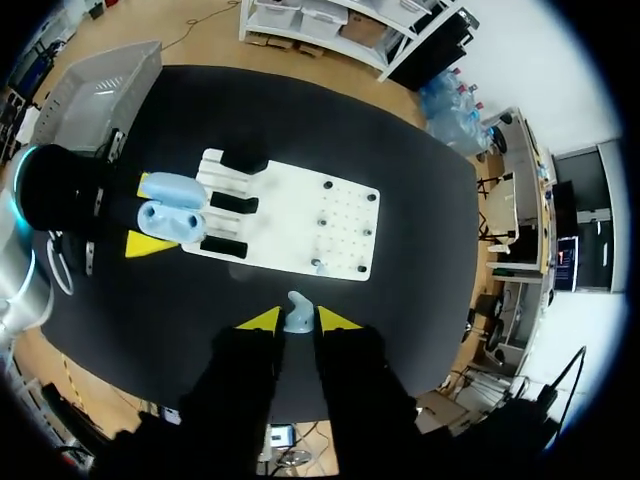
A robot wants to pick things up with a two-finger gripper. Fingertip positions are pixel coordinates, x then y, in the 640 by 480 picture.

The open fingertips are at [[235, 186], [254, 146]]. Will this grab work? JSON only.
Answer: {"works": true}

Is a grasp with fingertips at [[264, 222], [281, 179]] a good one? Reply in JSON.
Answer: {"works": false, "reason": "misses"}

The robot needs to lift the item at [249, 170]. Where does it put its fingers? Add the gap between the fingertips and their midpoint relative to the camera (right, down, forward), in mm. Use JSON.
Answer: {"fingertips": [[239, 180], [248, 151]], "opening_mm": 47, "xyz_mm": [-92, -98, 284]}

